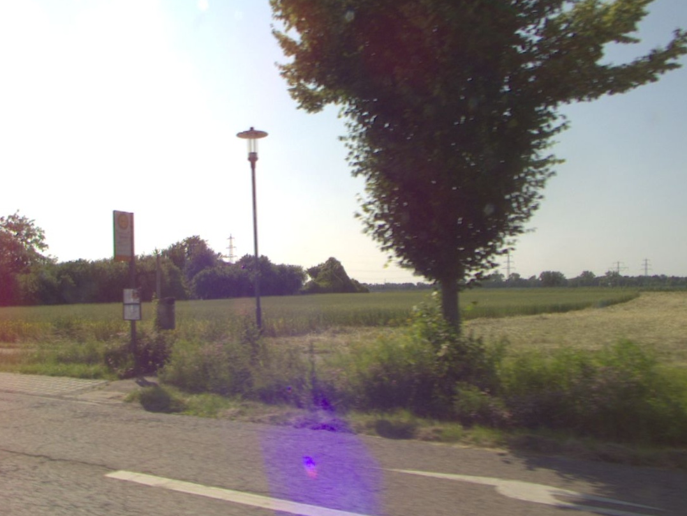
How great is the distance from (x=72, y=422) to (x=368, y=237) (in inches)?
199

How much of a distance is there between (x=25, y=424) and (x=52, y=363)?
663 cm

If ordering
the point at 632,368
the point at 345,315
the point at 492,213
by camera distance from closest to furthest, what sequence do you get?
the point at 632,368 → the point at 492,213 → the point at 345,315

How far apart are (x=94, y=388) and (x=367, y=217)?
5.92 metres

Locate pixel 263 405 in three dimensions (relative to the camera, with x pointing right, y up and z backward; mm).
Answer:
(-1271, -2232, -9690)

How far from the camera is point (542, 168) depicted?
1080 cm

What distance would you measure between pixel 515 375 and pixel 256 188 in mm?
5979

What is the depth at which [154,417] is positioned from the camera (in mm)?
8604

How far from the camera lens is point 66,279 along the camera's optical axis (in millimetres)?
72303

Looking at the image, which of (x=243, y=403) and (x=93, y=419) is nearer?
(x=93, y=419)

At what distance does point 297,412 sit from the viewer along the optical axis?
361 inches

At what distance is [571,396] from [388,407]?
2.53m

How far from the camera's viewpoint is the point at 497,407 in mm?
8847

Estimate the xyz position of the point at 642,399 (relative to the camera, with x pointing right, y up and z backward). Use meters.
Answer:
(3.87, -1.80, -8.75)

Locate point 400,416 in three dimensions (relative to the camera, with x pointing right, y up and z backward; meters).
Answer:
(0.78, -2.15, -8.87)

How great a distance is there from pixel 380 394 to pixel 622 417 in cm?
325

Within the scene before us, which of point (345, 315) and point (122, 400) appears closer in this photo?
point (122, 400)

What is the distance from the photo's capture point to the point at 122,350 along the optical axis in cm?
1281

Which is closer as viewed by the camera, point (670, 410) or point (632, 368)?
point (670, 410)

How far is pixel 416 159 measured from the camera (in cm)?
978

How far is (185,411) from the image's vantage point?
9315mm

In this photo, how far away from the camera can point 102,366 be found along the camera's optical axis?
12519 mm

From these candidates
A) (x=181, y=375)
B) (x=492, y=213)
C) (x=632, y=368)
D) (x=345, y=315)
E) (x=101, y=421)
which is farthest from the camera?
(x=345, y=315)
